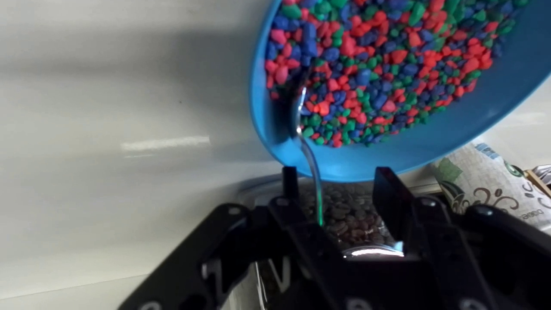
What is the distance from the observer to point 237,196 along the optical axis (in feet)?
1.010

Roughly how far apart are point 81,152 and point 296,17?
183mm

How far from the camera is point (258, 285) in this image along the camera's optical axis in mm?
225

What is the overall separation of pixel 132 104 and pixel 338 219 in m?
0.164

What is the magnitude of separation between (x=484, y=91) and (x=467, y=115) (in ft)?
0.059

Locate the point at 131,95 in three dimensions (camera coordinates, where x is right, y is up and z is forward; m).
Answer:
(-0.094, 0.038, 0.202)

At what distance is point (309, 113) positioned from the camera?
0.634 ft

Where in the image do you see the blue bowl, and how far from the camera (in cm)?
[344, 167], 21.3 cm

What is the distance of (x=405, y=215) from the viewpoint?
0.420ft

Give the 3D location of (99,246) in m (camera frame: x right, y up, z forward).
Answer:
(-0.183, -0.094, 0.325)

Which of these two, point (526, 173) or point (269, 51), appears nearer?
point (269, 51)

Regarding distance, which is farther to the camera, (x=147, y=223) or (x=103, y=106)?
(x=147, y=223)

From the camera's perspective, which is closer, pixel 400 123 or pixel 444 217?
pixel 444 217

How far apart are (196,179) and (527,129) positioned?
35.8 cm

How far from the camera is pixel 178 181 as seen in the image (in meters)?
0.277

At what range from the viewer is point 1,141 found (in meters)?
0.205

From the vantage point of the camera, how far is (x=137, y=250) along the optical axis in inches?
13.72

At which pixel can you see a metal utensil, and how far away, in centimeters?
(299, 129), 16.2 centimeters

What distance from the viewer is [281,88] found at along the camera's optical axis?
0.563ft
